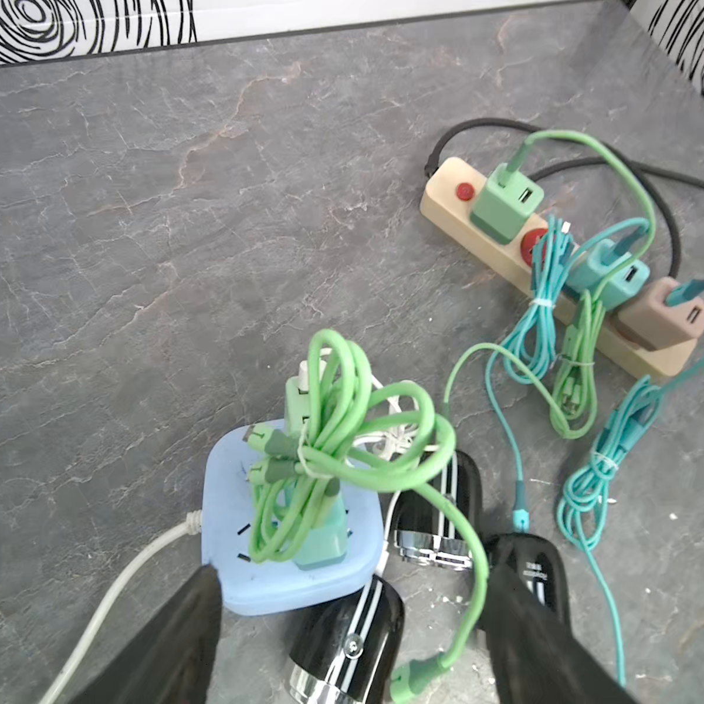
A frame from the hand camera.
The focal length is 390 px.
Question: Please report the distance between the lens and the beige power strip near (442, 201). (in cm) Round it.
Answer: Its depth is about 34 centimetres.

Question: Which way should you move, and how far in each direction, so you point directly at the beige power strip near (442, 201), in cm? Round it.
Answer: Correction is 8 centimetres to the right and 5 centimetres up.

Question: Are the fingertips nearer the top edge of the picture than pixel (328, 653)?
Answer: Yes.

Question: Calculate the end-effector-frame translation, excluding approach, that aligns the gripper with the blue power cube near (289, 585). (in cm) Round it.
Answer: About 3 centimetres to the left and 10 centimetres down.

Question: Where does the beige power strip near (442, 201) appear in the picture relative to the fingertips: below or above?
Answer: The beige power strip near (442, 201) appears above the fingertips in the picture.

